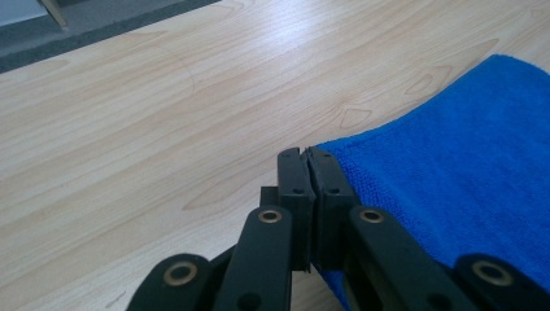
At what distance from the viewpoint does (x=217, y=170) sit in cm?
19.2

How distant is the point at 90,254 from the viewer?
162 millimetres

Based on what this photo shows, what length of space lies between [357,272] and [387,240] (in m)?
0.014

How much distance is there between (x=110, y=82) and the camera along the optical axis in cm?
22.6

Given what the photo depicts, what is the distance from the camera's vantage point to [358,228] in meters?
0.068

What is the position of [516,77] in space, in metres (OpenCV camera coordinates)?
(0.201, -0.065, 0.232)

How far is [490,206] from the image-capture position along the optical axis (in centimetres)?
17.9

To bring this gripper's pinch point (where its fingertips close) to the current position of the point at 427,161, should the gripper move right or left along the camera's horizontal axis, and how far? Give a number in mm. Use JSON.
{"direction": "right", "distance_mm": 96}

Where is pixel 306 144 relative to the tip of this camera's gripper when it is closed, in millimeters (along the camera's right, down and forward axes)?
(13, -16, 92)

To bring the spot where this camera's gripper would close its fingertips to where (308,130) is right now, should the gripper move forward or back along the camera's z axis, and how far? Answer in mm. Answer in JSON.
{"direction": "forward", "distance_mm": 98}

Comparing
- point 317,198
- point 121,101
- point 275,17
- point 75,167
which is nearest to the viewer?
point 317,198

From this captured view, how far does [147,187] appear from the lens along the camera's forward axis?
184 millimetres

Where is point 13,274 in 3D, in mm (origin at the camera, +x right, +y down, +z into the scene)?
(-145, 66, 156)

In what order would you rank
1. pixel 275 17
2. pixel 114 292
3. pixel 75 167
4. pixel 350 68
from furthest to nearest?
pixel 275 17 > pixel 350 68 > pixel 75 167 > pixel 114 292

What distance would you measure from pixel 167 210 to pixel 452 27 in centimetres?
31.1

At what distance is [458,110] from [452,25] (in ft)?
0.406

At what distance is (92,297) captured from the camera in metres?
0.151

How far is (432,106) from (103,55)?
10.82 inches

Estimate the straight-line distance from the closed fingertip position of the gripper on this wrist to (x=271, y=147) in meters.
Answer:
0.091

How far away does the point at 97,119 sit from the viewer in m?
0.208

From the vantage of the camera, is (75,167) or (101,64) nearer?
(75,167)

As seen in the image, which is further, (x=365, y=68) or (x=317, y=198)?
(x=365, y=68)

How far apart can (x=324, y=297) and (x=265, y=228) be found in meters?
0.112

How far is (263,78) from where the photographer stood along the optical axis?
23.5 cm

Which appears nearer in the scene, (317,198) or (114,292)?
(317,198)

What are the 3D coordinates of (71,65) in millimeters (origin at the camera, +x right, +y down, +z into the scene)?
(-170, -75, 233)

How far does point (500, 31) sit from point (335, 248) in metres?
0.324
